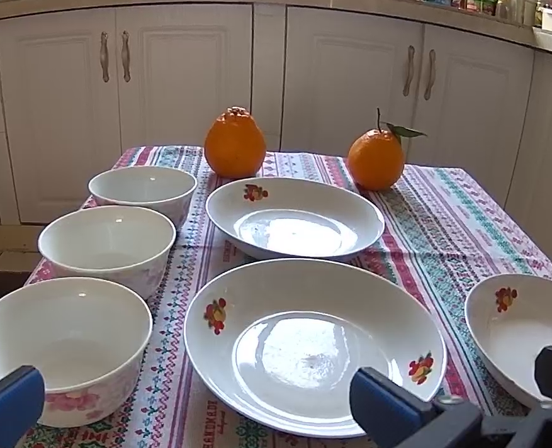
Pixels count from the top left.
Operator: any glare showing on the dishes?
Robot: Yes, there are bright reflections on the shiny insides of the plates.
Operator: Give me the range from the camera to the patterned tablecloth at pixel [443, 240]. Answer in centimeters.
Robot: ~52.5 cm
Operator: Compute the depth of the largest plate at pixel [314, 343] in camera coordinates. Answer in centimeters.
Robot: ~33.4 cm
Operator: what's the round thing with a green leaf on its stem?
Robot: It's an orange citrus fruit.
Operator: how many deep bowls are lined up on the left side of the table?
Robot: Three bowls.
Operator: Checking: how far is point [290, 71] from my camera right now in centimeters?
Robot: ~121.7 cm
